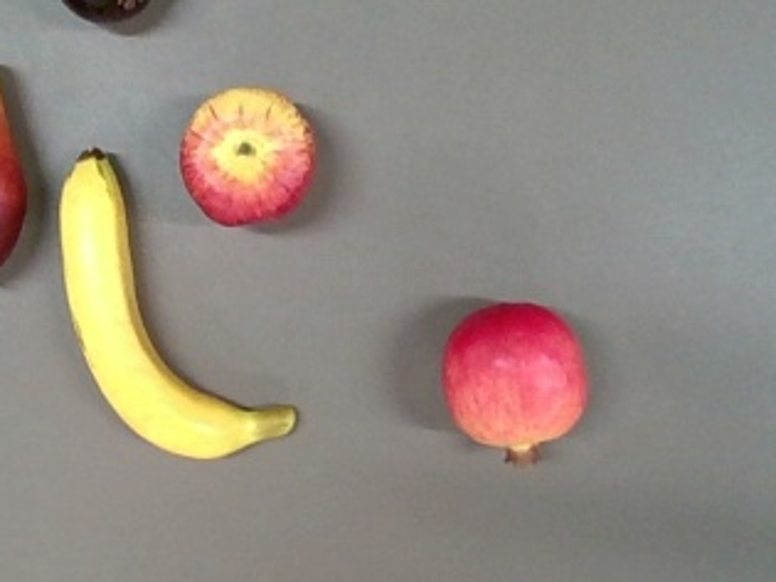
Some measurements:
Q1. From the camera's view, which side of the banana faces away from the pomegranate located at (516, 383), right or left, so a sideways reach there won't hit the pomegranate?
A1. Left.

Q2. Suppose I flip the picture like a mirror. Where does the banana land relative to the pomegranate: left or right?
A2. Right.

